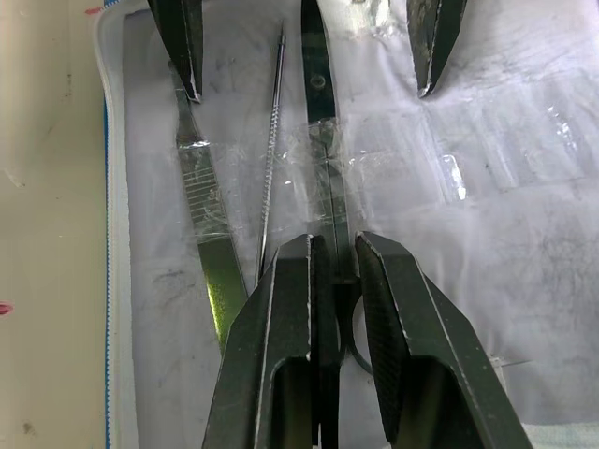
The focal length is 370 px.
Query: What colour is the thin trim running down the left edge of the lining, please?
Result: The thin trim is blue.
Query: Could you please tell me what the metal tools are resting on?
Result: They are resting on a pale, wrinkled plastic lining, held under clear plastic strips.
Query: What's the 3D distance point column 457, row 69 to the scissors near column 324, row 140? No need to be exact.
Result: about 5 cm
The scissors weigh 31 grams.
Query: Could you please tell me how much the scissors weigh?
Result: 31 grams
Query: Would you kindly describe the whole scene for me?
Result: Several slim metal tools, including a pair of scissors, a thin pointed tool and a flat-handled one, lie side by side in what looks like an open case. Clear plastic strips cross over them, and the right part of the lining has no tools in it. Dark gripper jaws reach in from the bottom, and two more dark pointed tips show at the top.
